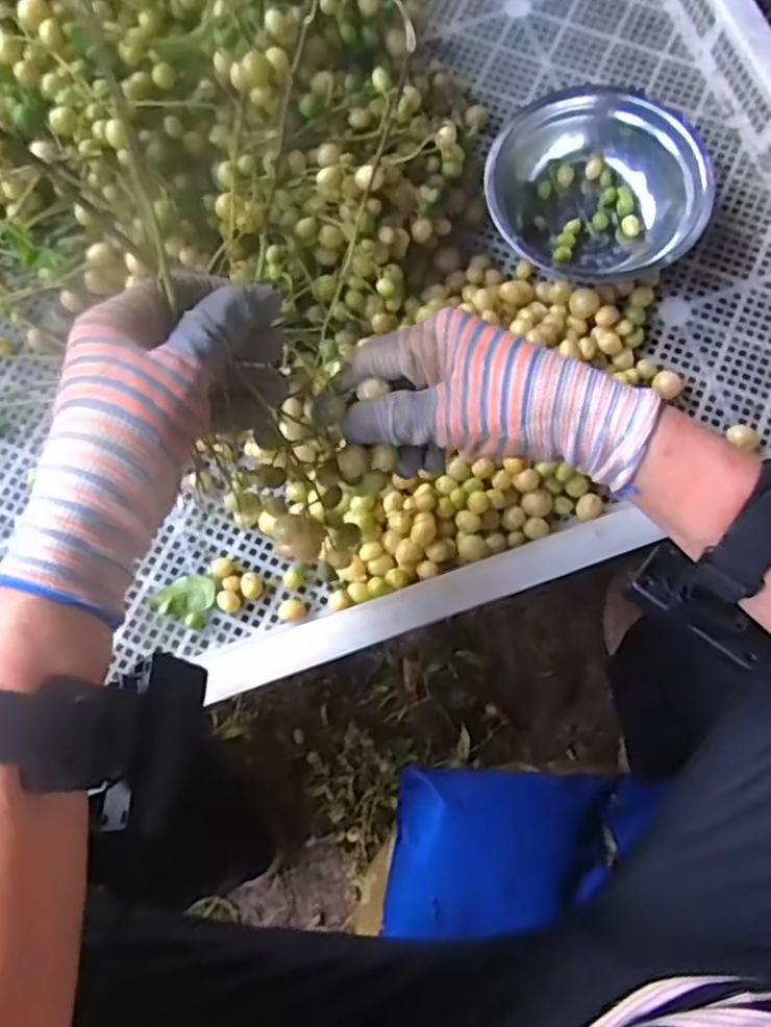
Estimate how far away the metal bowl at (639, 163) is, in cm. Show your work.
Edge pixels: (483, 183), (715, 183)
Physical size ≈ 16.1 cm
Apparent size = 715 − 483 = 232 px
Focal length ≈ 720 px
Distance = focal length × physical size ÷ apparent size = 720 × 16.1 ÷ 232 = 50.0 cm
